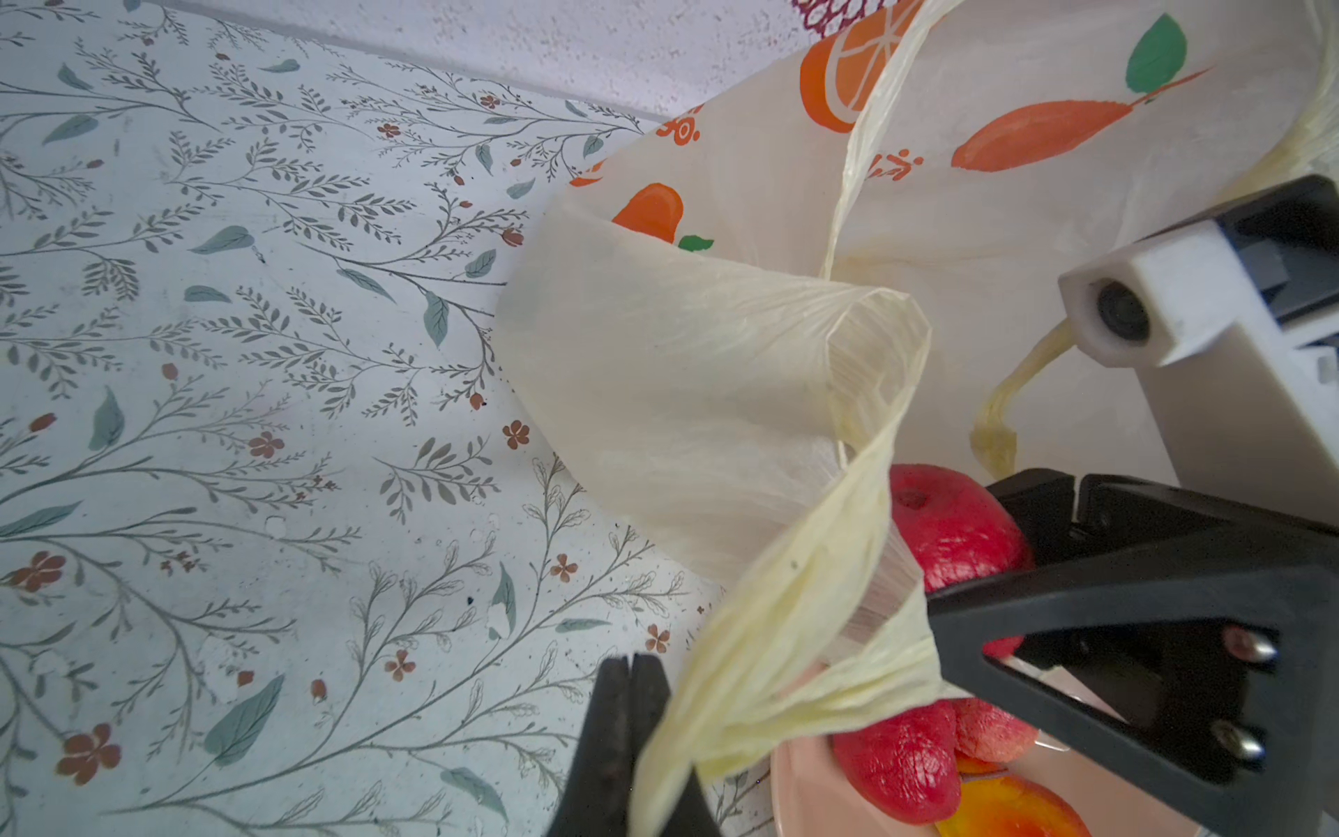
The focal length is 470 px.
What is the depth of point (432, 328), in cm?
29.9
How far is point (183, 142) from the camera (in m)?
0.307
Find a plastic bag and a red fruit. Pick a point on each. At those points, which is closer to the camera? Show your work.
Plastic bag: at (1137, 91), depth ≈ 14.6 cm
Red fruit: at (895, 757), depth ≈ 21.3 cm
Depths: 14.6 < 21.3
Answer: plastic bag
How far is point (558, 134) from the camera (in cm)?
40.8
